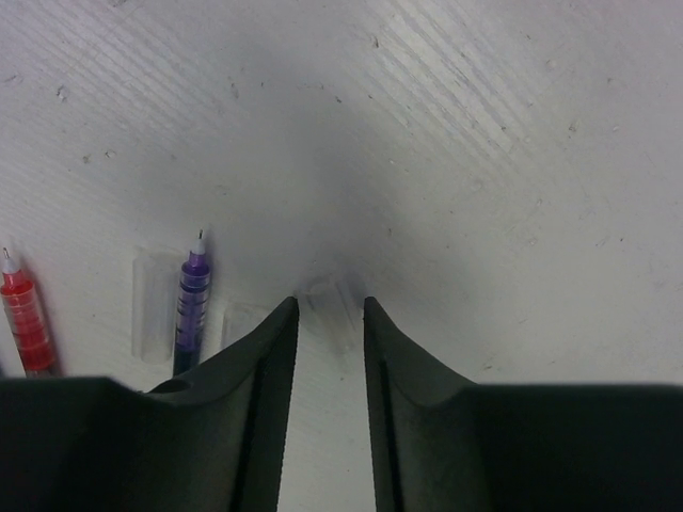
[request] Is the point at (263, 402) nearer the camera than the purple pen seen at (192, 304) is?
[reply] yes
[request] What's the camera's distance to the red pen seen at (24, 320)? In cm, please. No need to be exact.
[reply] 14cm
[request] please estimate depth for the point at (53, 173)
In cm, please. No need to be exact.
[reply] 12cm
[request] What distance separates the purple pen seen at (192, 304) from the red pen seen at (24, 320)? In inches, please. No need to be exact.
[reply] 2in
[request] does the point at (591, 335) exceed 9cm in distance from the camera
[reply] yes
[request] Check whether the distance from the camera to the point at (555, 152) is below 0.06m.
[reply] no
